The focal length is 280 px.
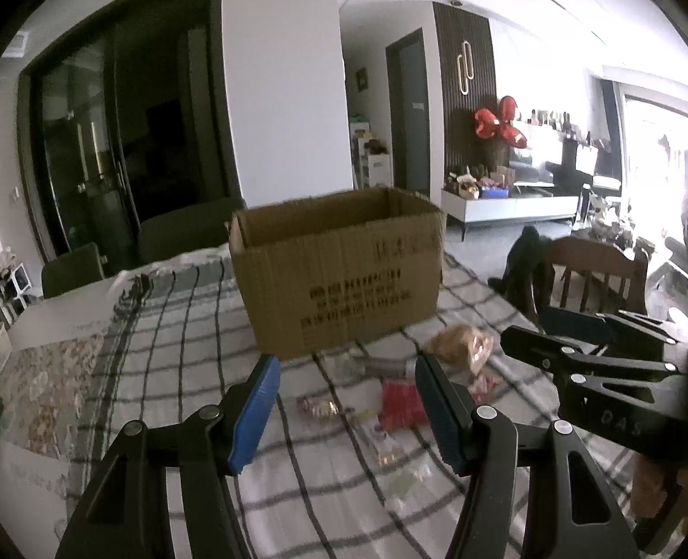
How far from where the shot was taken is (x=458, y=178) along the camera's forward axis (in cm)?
214.3

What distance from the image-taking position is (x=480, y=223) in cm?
221.3

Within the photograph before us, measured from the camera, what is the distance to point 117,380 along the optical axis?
0.285 m

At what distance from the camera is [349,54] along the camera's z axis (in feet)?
10.668

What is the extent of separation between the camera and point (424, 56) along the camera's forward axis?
76.77 inches

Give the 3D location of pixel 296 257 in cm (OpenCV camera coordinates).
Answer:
(-4.3, -2.1, 25.4)

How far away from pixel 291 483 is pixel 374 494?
72mm

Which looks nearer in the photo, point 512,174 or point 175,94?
point 175,94

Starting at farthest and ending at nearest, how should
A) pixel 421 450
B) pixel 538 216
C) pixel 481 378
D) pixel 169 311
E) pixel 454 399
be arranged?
pixel 538 216, pixel 169 311, pixel 481 378, pixel 421 450, pixel 454 399

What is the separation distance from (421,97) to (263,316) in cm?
299.4

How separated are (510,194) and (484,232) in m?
0.467

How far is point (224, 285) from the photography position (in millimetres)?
494

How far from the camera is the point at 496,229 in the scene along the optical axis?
97.05 inches

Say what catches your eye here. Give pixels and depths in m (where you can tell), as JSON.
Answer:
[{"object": "brown bag", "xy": [464, 347], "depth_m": 0.267}, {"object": "open cardboard box", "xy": [337, 270], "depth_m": 0.275}, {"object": "floral mat", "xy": [48, 387]}, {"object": "checked tablecloth", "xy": [179, 342], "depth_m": 0.356}, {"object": "small wrapped sweet", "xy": [317, 405], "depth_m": 0.244}, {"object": "red packet", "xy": [400, 403], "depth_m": 0.237}]

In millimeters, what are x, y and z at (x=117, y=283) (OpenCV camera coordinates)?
(-600, 6, 559)

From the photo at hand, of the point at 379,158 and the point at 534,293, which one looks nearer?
the point at 534,293

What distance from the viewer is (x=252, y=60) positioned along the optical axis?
987 mm

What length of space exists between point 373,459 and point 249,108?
1427mm
